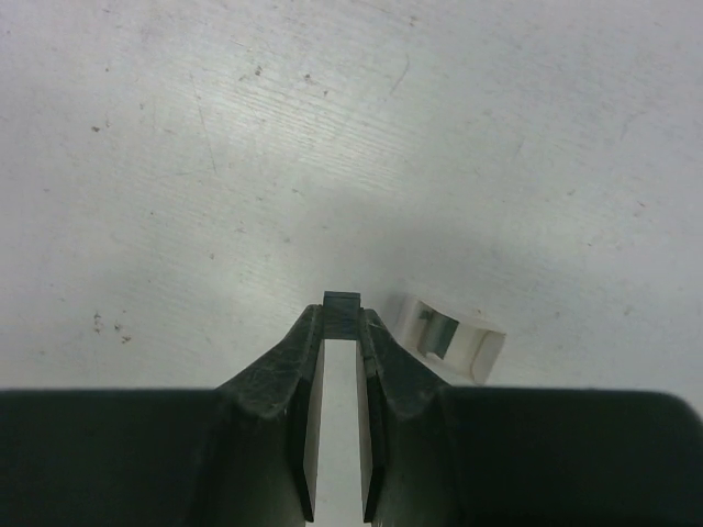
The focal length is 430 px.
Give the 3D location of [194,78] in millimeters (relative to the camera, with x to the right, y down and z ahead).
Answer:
(-75, -89, 208)

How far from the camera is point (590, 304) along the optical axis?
22.7 centimetres

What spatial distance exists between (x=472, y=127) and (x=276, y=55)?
10.2 cm

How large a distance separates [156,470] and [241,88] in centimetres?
20.8

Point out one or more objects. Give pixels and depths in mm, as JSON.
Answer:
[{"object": "small open white tray", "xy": [453, 340], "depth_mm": 229}]

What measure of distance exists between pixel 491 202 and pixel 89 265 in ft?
0.68

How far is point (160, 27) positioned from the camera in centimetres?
20.4

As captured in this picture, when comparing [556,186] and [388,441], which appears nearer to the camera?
[388,441]

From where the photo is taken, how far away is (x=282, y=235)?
0.22 metres

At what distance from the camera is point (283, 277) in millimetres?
223

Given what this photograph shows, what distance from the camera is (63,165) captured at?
21.3cm

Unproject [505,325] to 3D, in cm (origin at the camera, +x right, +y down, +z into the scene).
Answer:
(8.3, 3.4, 22.8)

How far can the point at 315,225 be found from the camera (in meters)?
0.22

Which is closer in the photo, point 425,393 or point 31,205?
point 425,393

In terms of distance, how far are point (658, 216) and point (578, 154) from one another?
54 millimetres

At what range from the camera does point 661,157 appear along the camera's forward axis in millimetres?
216

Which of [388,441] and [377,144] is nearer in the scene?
[388,441]

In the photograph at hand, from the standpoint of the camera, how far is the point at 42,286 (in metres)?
0.22
